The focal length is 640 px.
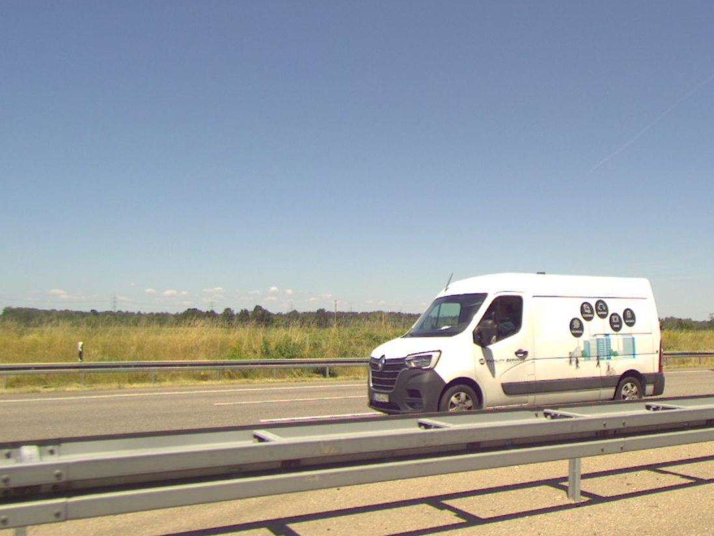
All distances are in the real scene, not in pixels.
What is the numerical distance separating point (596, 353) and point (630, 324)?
101 cm

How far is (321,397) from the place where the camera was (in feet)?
45.8

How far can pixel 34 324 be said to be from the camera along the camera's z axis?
24.6 metres

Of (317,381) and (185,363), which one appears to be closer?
(317,381)

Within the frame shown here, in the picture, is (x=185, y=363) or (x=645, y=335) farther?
(x=185, y=363)

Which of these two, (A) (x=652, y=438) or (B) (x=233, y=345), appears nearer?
(A) (x=652, y=438)

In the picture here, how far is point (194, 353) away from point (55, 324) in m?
5.22

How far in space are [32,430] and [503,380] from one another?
7136 mm

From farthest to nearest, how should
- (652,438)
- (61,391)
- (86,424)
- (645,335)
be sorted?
(61,391) → (645,335) → (86,424) → (652,438)

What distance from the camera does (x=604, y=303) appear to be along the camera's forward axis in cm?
1103

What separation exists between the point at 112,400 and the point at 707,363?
1235 centimetres

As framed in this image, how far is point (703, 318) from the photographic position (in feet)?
39.7

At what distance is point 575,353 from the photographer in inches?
413

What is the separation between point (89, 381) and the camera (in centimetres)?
2018

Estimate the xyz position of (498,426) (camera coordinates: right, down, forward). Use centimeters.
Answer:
(101, 109, 443)

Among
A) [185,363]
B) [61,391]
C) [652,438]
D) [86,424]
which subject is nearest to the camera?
[652,438]

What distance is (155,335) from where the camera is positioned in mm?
25421

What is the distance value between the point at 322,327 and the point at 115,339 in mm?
8877

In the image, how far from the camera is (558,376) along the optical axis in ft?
34.0

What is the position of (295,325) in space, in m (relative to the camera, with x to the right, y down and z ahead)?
(-2.67, 2.48, 28.52)

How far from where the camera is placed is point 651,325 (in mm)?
11373

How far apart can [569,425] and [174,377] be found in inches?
704

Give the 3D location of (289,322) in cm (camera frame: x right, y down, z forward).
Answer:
(-310, 247, 3041)
